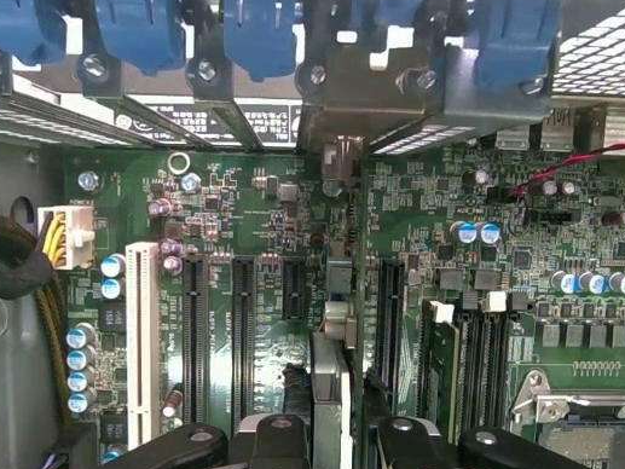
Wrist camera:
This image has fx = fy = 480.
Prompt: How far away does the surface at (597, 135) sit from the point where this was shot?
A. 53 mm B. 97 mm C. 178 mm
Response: C

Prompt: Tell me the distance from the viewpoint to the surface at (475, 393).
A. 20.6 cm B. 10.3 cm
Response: A

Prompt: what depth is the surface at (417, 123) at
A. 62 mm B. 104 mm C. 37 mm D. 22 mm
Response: B

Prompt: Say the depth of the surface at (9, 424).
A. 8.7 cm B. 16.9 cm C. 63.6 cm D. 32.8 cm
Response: B

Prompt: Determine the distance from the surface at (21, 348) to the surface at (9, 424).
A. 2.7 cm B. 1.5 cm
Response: A

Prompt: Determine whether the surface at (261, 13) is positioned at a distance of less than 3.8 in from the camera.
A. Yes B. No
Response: A

